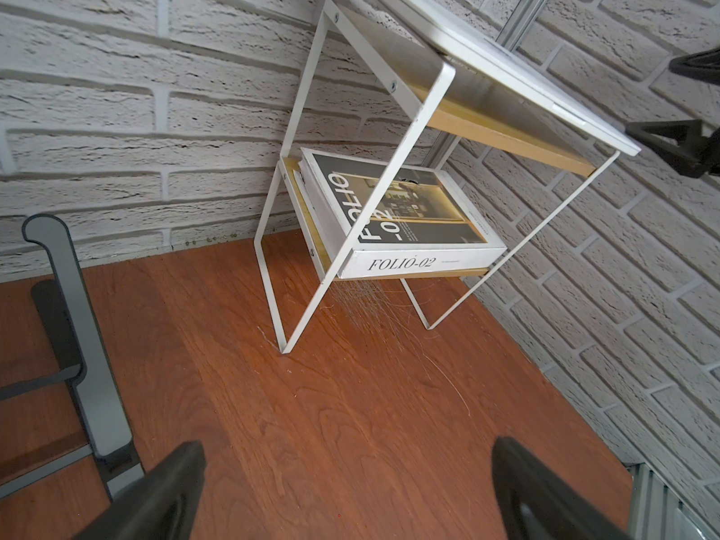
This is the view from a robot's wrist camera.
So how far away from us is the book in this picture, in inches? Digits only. 14.0
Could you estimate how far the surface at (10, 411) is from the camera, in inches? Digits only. 10.6
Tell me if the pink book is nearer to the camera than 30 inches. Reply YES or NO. Not in this picture
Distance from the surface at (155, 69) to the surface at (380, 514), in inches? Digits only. 20.7
